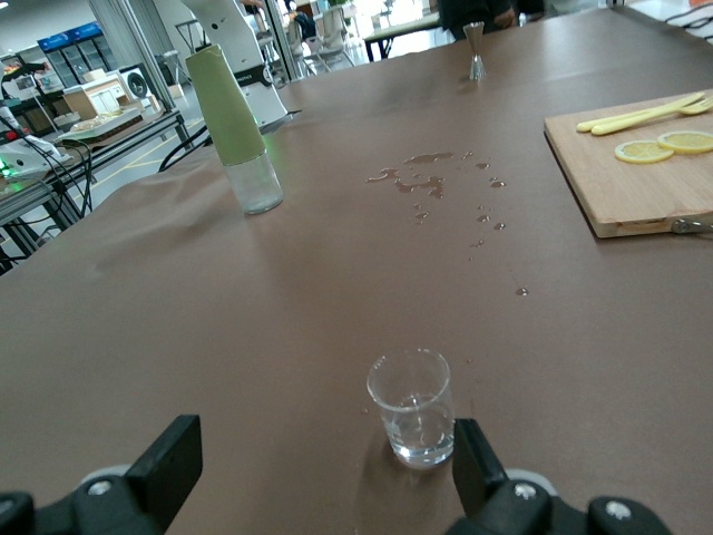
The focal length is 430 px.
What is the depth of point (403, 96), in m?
1.074
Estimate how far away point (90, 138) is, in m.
1.716
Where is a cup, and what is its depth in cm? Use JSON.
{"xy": [409, 418], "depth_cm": 24.6}
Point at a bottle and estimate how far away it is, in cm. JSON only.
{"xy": [228, 117], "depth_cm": 59.9}
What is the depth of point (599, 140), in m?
0.543
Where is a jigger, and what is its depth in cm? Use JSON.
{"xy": [474, 30], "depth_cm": 97.7}
